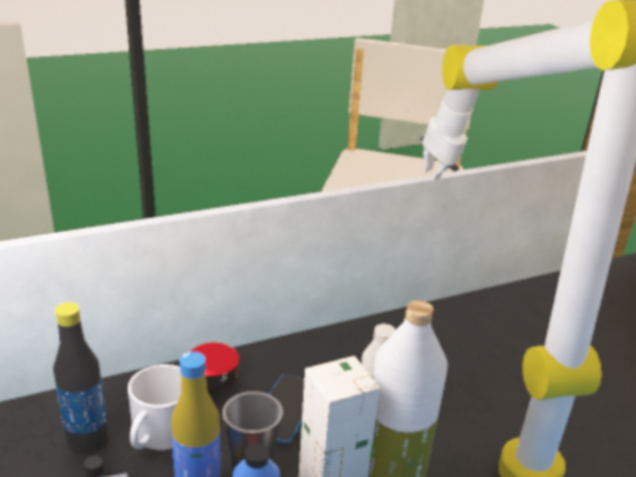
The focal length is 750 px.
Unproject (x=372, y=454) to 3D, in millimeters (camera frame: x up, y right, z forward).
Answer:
(-279, 71, 952)

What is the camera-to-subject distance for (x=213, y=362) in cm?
119.1

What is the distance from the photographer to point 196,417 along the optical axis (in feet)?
2.970

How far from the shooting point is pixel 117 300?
135.7 cm

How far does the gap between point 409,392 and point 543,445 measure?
25.3cm

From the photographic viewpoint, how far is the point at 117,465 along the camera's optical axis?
1.036 m

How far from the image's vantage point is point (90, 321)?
1353mm

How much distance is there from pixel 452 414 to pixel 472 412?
34 mm

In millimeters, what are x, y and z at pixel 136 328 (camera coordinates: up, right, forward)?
(-170, -339, 1403)

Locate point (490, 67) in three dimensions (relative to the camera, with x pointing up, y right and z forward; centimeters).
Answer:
(24.5, 24.9, 110.4)

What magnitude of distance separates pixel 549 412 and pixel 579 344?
0.112m

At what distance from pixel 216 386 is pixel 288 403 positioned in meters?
0.121

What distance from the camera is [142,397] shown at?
1110mm

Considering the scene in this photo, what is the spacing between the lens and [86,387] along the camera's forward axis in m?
0.998

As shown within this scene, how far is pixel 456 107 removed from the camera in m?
1.263

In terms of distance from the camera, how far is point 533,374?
963 millimetres
